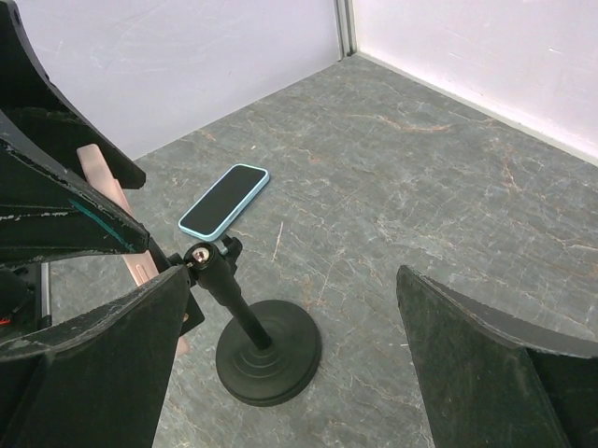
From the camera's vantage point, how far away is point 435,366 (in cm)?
10.9

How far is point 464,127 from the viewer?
1.855 ft

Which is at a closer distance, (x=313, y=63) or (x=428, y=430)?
(x=428, y=430)

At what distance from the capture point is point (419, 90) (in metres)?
0.661

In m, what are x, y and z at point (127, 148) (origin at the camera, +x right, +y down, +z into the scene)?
(-0.361, -0.161, 0.773)

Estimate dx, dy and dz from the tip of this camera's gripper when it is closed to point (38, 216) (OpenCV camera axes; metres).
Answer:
(-0.112, -0.025, 0.010)

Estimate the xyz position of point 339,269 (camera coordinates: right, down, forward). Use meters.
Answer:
(0.051, 0.054, 0.440)

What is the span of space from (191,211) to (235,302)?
289 mm

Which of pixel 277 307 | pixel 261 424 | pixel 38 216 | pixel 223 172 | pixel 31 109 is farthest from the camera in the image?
pixel 223 172

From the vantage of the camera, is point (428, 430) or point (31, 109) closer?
point (31, 109)

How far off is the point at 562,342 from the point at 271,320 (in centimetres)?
34.3

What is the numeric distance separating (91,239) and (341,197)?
0.386 metres

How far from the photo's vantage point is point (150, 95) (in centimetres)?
73.3

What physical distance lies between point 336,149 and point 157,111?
40.6cm

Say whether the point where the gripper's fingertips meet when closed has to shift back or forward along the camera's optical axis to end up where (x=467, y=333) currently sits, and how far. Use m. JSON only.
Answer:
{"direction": "back", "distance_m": 0.060}

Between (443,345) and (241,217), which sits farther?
(241,217)

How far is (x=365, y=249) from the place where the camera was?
1.482 feet

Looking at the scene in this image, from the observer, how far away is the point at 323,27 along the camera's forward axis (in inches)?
32.31

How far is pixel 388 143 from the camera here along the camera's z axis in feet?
1.903

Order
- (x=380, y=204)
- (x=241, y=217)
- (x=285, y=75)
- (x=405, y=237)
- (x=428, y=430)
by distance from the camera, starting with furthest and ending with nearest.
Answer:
1. (x=285, y=75)
2. (x=241, y=217)
3. (x=380, y=204)
4. (x=405, y=237)
5. (x=428, y=430)

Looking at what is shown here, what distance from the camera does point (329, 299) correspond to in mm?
417

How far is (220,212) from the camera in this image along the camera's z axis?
53.7 centimetres

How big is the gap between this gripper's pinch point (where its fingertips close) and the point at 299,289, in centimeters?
29.1

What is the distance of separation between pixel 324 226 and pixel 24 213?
0.369 metres

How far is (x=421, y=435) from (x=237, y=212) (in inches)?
14.10

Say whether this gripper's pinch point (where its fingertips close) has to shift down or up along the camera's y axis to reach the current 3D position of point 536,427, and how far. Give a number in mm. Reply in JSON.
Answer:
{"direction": "down", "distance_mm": 17}

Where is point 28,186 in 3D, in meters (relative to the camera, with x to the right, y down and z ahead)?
(-0.113, -0.016, 0.152)
